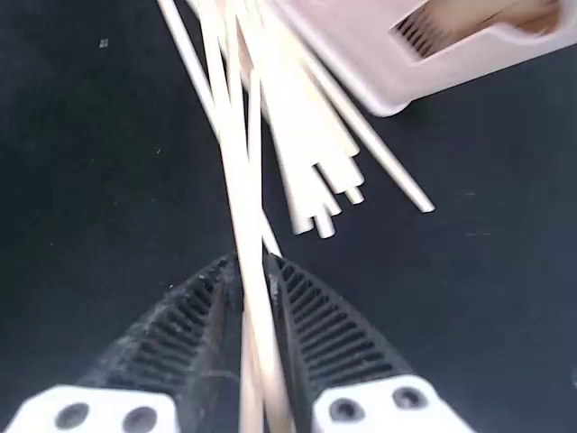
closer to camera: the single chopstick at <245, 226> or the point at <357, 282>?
the single chopstick at <245, 226>
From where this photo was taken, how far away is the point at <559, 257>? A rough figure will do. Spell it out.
two hundred ninety-nine millimetres
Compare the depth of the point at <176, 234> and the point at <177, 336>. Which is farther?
the point at <176, 234>
